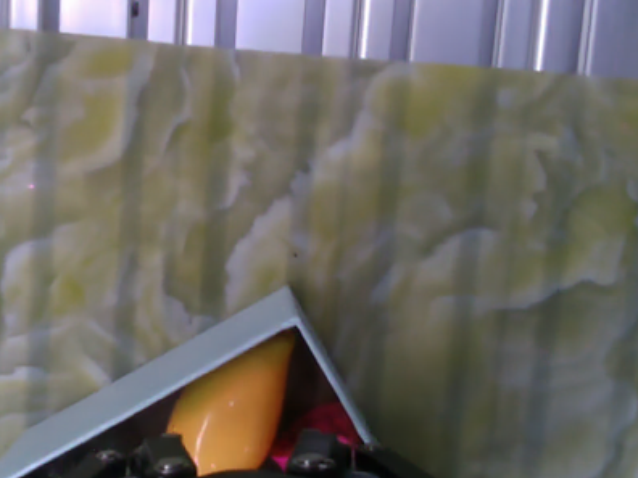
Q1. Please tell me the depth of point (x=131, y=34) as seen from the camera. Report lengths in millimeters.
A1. 320 millimeters

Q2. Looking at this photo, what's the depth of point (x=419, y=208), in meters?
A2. 0.338 meters

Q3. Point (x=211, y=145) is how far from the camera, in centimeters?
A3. 32.6 centimeters

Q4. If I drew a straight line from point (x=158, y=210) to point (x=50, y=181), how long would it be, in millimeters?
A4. 50 millimeters

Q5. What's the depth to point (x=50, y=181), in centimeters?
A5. 32.1 centimeters

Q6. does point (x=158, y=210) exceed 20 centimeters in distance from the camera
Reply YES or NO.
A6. YES

